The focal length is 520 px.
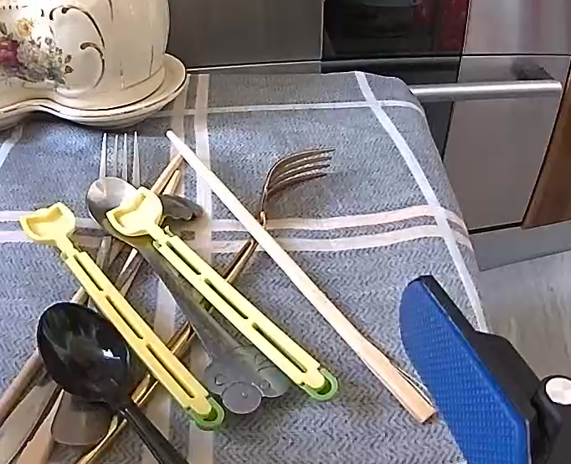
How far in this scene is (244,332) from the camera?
18.2 cm

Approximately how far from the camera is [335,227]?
0.250 meters

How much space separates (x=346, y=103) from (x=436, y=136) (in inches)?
15.41

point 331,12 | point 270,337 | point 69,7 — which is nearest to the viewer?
point 270,337

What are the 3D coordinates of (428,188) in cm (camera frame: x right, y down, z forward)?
(7.7, -2.1, 26.9)

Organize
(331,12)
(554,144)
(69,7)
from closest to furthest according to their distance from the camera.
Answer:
(69,7) < (331,12) < (554,144)

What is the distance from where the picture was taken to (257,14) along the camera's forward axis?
20.97 inches

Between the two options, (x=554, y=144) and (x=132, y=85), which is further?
(x=554, y=144)

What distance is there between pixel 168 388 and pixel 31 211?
14.0 cm

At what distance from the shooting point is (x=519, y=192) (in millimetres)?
799

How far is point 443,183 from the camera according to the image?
0.920 feet

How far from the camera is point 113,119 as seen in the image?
0.283 meters

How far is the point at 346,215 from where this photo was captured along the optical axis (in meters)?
0.256

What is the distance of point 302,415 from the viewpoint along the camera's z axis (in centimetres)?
17.5

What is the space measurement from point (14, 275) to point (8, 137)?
0.428 feet

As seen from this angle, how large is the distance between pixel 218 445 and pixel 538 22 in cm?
66.1

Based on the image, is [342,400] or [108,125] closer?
[342,400]

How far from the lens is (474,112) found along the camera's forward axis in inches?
26.54

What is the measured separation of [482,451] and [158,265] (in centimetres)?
16.2

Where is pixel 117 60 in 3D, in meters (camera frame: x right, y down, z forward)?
(-0.093, -0.096, 0.267)

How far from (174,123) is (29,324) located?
0.554 ft

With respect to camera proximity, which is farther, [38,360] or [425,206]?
[425,206]

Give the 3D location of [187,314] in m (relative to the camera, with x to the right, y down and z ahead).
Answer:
(-0.037, 0.032, 0.196)
